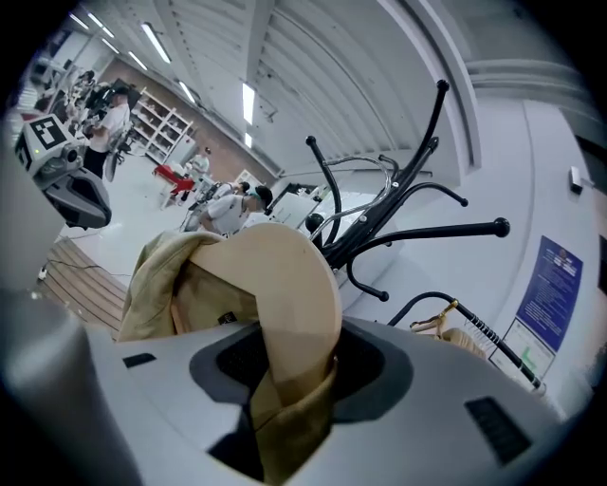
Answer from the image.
Taking depth into account, the surface at (303, 224) and the black coat rack seen at (428, 233) are 0.797 m apart.
Taking depth into account, the tan jacket seen at (211, 297) and the surface at (233, 260) are 0.059 m apart.
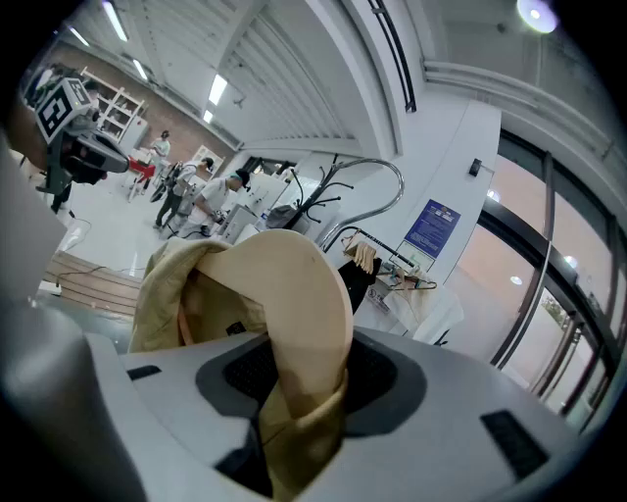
Taking depth into account, the surface at (354, 180) and the fabric seen at (211, 294) are 1.766 m apart.
Taking depth into account, the surface at (182, 262) and the surface at (223, 186) are 1.736 m apart.
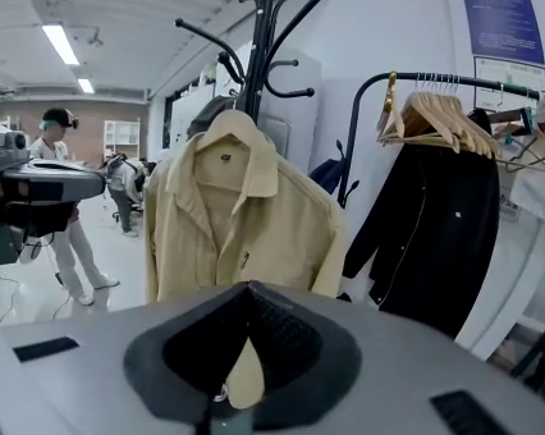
Taking depth into account, the surface at (91, 279) and the surface at (101, 95) are 4.529 m apart.
Taking depth into account, the surface at (265, 79) and the surface at (188, 32) are 2.514 m apart.
